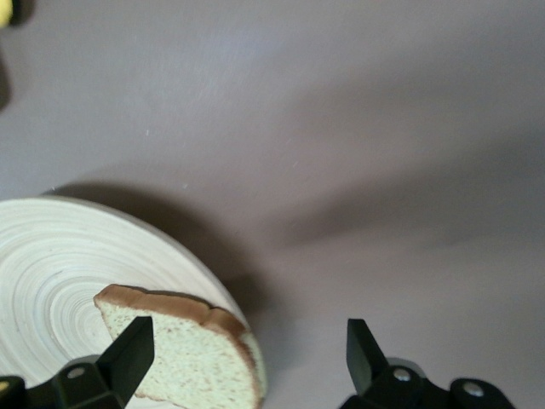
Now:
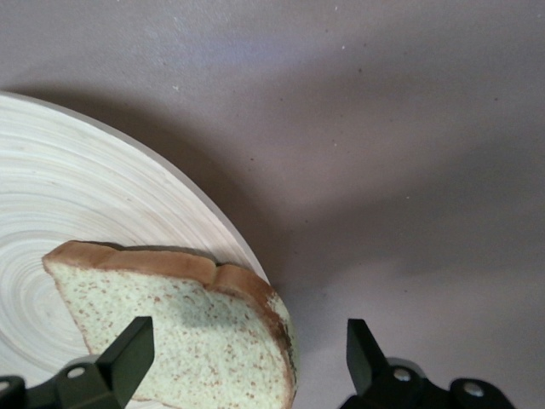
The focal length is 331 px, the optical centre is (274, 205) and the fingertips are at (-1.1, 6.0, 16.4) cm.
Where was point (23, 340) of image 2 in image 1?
[75, 351]
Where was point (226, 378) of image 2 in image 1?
[215, 386]
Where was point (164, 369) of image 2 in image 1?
[174, 378]
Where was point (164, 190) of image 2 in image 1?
[174, 260]
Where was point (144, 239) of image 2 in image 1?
[162, 286]
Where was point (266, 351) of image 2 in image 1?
[240, 369]
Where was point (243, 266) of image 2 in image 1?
[227, 310]
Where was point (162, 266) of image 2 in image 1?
[173, 308]
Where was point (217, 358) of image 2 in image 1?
[209, 372]
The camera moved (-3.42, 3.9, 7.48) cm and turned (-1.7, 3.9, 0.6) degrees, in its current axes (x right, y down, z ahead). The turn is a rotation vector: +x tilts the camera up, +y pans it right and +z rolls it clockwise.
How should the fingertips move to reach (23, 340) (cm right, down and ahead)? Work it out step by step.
Match in image 1: (75, 351)
Lens distortion: small
Without the rotation = (75, 351) rotated by (1.7, -3.9, -0.6) degrees = (47, 348)
Disparity in x = 47 - 23 = 24 px
Pixels from centre = 47 - 274 = -227 px
Depth = (focal length * move right - pixels from centre * move ahead) / disparity = (331 * (-3.42) - (-227) * 7.48) / 24 = (-1132.02 - (-1697.96)) / 24 = 565.94 / 24 = 23.6 cm
Right of the camera ~ -18.1 cm
Down from the camera ~ 9.7 cm
From the fingertips = (right, down, depth) - fingertips = (-18.1, 9.7, 23.6) - (-1.1, 6.0, 16.4) = (-17.0, 3.7, 7.2) cm
Would the fingertips close on that exact spot? no
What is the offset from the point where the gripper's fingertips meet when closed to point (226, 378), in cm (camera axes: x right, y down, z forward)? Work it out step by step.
Match in image 1: (215, 386)
Lens distortion: small
Without the rotation = (215, 386) rotated by (1.7, -3.9, -0.6) degrees = (194, 377)
Disparity in x = 194 - 226 = -32 px
Pixels from centre = 194 - 274 = -80 px
Depth = (focal length * move right - pixels from centre * move ahead) / disparity = (331 * (-3.42) - (-80) * 7.48) / (-32) = (-1132.02 - (-598.4)) / (-32) = -533.62 / (-32) = 16.7 cm
Right of the camera = (x - centre x) * depth / focal length = (226 - 274) * 16.7 / 331 = -2.4 cm
Down from the camera = (y - centre y) * depth / focal length = (378 - 205) * 16.7 / 331 = 8.7 cm
From the fingertips = (right, down, depth) - fingertips = (-2.4, 8.7, 16.7) - (-1.1, 6.0, 16.4) = (-1.3, 2.7, 0.3) cm
Would the fingertips close on that exact spot? no
